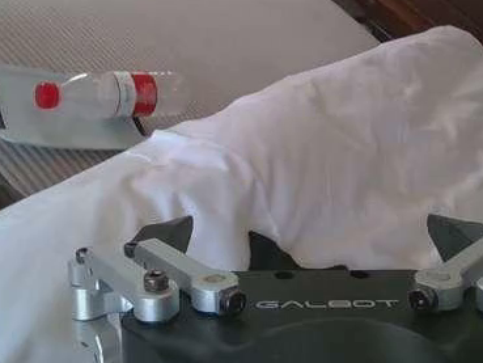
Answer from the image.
- Determine the physical width of the bottle at (x=119, y=93). Use centimetres.
- Maybe 5.8cm.
- The length of the bottle at (x=119, y=93) is what, in centimetres?
- Around 21.6cm, longest side.
- Estimate the camera's range to the white duvet at (x=335, y=160). Use centimetres.
- 56.9cm from the camera.
